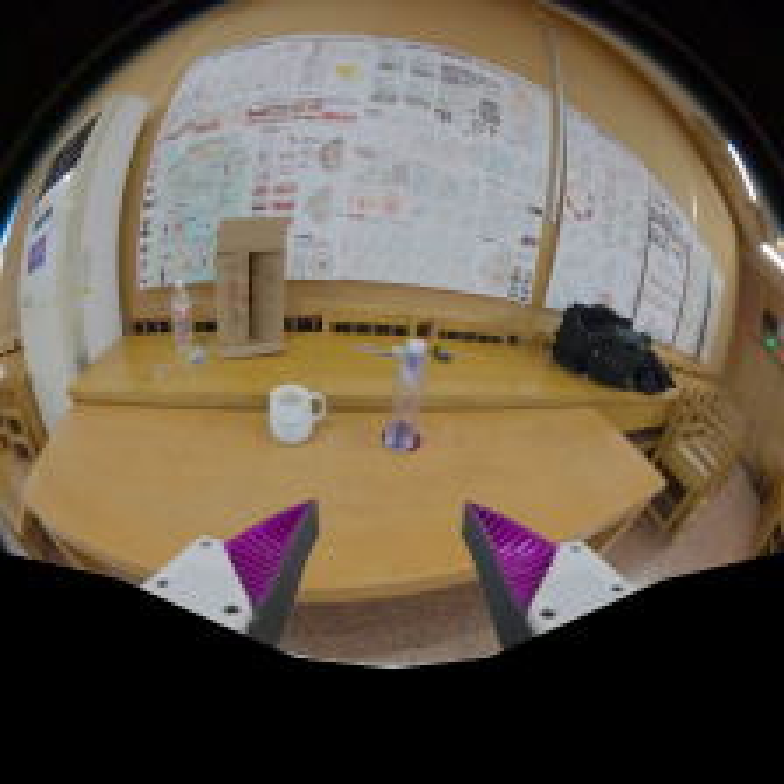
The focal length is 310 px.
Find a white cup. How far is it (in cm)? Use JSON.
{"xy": [292, 418], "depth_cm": 56.7}
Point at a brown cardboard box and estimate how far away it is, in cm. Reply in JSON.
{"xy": [250, 250], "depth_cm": 75.6}
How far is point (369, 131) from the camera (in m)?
0.775
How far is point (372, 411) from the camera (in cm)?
75.8
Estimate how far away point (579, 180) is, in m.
0.964
